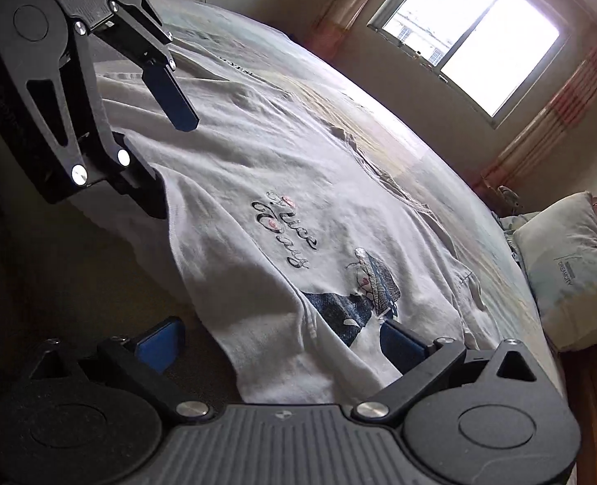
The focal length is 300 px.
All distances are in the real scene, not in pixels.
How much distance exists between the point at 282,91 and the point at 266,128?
0.183 meters

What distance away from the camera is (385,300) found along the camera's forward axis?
25.1 centimetres

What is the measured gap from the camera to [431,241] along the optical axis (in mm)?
413

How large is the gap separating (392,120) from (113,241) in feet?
3.998

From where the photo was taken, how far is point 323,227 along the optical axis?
10.93 inches

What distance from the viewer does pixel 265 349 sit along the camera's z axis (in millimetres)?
149

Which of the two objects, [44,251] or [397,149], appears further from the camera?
[397,149]

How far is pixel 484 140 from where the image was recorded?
2.085 metres

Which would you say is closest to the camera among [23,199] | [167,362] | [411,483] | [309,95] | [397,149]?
[411,483]

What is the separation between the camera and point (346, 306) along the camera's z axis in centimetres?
22.6

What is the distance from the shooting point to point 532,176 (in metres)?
1.895

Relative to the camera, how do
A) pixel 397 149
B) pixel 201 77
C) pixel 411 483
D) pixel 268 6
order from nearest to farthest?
pixel 411 483
pixel 201 77
pixel 397 149
pixel 268 6

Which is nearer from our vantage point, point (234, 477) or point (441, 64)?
point (234, 477)

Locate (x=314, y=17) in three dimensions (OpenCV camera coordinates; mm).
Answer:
(170, -2055, 2231)

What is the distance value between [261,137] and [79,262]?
25.3cm

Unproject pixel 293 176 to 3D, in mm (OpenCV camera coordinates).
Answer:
(-5, -69, 312)

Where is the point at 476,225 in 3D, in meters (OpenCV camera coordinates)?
(0.490, -0.048, 0.739)

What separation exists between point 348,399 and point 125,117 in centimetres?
27.7

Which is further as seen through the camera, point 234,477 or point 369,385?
point 369,385

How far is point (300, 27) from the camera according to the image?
2297 mm

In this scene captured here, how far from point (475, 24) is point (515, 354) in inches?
118.23

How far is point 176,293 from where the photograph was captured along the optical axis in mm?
159

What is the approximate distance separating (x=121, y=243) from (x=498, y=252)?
0.886 meters
